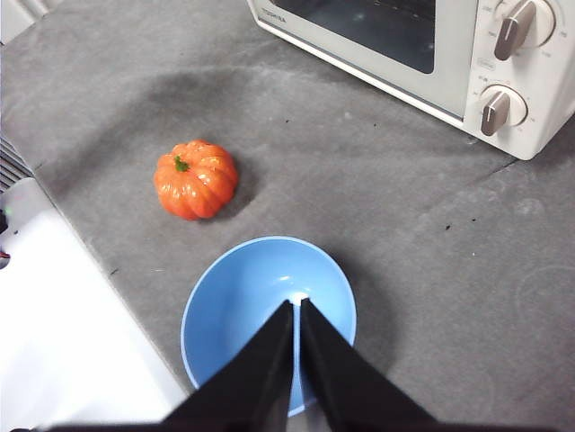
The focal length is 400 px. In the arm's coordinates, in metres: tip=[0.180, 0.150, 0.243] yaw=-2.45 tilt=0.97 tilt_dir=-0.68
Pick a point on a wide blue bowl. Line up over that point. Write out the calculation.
Wide blue bowl: pixel (266, 270)
Spot straight below the gripper: (376, 412)
Error right in the picture ≈ -0.082 m
Error up in the picture ≈ 0.112 m
Picture right, in the arm's axes = (cos(yaw), sin(yaw)) = (cos(-2.45), sin(-2.45)) = (-0.770, -0.638)
Picture up, in the arm's axes = (-sin(yaw), cos(yaw)) = (0.638, -0.770)
Move = error right × picture right + error up × picture up = -0.082 × (-0.770, -0.638) + 0.112 × (0.638, -0.770) = (0.135, -0.034) m
Goal = tip + move = (0.180, 0.150) + (0.135, -0.034) = (0.315, 0.116) m
Length of the move = √(0.135² + (-0.034)²) = 0.139 m
Lined up before the move (within 0.02 m)? 0.139 ≥ 0.02, so no
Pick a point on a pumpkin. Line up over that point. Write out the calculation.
Pumpkin: pixel (196, 175)
Spot straight below the gripper: (376, 412)
Error right in the picture ≈ -0.145 m
Error up in the picture ≈ 0.202 m
Picture right, in the arm's axes = (cos(yaw), sin(yaw)) = (cos(-2.45), sin(-2.45)) = (-0.770, -0.638)
Picture up, in the arm's axes = (-sin(yaw), cos(yaw)) = (0.638, -0.770)
Move = error right × picture right + error up × picture up = -0.145 × (-0.770, -0.638) + 0.202 × (0.638, -0.770) = (0.241, -0.063) m
Goal = tip + move = (0.180, 0.150) + (0.241, -0.063) = (0.421, 0.087) m
Length of the move = √(0.241² + (-0.063)²) = 0.249 m
Lined up before the move (within 0.02 m)? 0.249 ≥ 0.02, so no
